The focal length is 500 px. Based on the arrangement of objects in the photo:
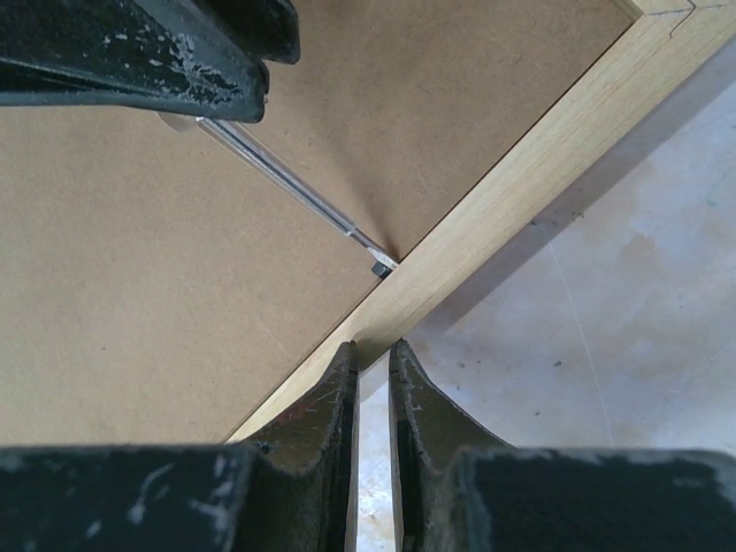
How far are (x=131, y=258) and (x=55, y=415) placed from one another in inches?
4.48

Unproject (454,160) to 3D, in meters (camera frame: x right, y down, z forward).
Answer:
(0.023, -0.030, 0.128)

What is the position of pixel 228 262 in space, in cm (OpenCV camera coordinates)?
(-4.7, -0.4, 17.1)

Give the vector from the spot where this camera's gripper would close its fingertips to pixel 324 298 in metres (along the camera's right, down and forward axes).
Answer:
(-0.017, -0.014, 0.010)

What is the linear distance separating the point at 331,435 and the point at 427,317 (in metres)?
0.080

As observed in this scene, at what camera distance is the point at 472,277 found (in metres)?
0.143

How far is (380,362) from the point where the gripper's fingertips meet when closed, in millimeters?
18

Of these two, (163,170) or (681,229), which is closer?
(681,229)

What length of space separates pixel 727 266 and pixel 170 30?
5.05 inches

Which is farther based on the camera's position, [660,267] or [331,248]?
[331,248]

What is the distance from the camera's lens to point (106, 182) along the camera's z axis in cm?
18.8

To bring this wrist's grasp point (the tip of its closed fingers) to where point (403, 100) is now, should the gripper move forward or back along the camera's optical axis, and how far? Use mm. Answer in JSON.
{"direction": "back", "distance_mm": 20}

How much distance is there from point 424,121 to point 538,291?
56mm

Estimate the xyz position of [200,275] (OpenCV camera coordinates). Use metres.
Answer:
(-0.059, 0.000, 0.179)

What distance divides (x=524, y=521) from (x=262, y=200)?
5.50 inches

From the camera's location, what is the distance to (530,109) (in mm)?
117

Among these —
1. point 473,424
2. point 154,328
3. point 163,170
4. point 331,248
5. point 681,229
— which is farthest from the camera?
point 154,328

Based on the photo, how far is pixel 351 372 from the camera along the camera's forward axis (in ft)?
0.374

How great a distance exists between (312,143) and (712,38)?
99mm

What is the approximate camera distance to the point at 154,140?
172 mm

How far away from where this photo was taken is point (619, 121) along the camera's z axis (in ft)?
0.356

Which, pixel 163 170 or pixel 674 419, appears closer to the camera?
pixel 674 419

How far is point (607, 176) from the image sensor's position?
0.120 meters

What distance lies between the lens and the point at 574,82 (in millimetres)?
113

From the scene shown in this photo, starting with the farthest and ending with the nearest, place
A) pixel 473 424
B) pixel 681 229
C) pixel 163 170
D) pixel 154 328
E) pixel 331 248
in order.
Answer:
pixel 154 328 > pixel 163 170 > pixel 331 248 > pixel 681 229 > pixel 473 424

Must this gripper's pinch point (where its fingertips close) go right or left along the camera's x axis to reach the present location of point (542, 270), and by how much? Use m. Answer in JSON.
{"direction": "right", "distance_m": 0.044}

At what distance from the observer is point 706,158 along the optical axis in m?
0.110
